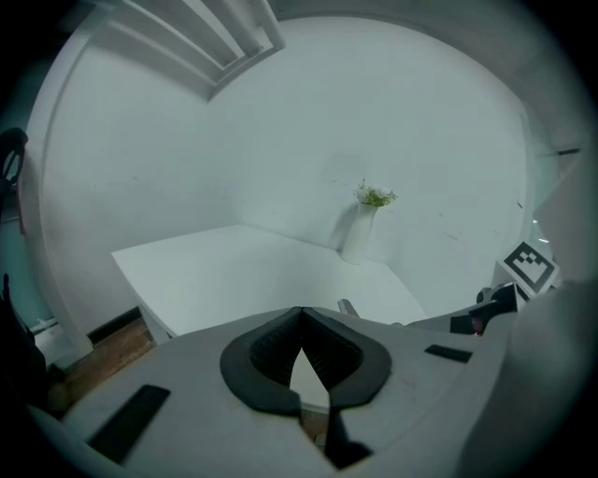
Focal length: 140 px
For the point at column 280, row 220 and the point at column 388, row 186, whose distance to the camera is larger? The point at column 280, row 220
Tell me how far into the scene the point at column 320, row 107 sits, measured from the camera. In centimeters, please. Approximately 54.9 cm
Find a green sprig. Give the pixel, then the depth in centimeters. column 376, row 198, 43.8 cm
